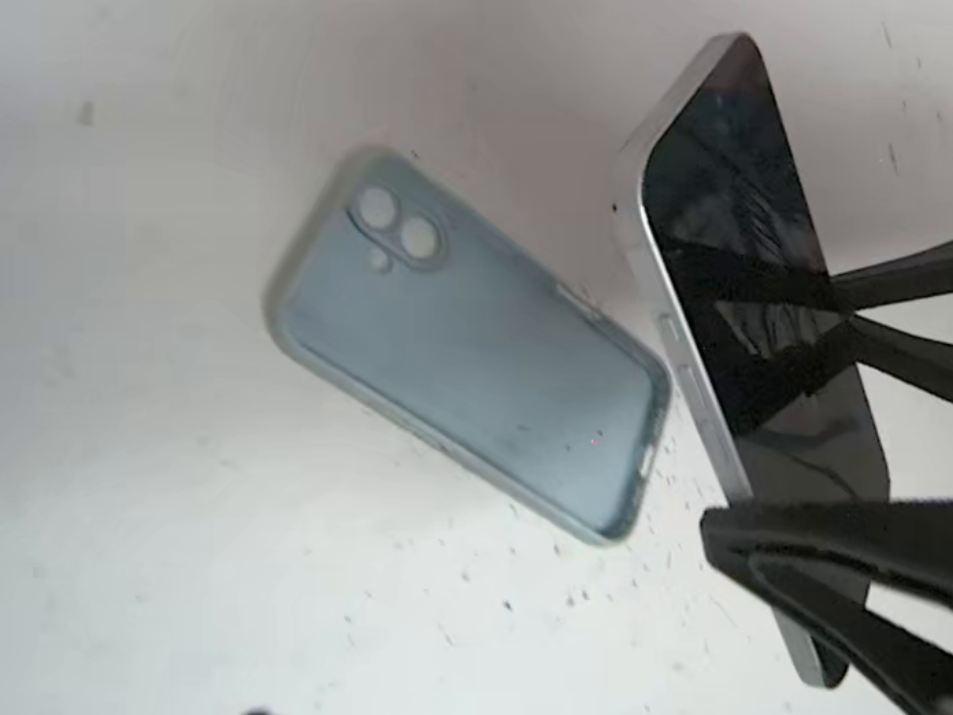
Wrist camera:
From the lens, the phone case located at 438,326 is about 0.324 m away.
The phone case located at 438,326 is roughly 0.076 m across.
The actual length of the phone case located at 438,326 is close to 0.153 m.
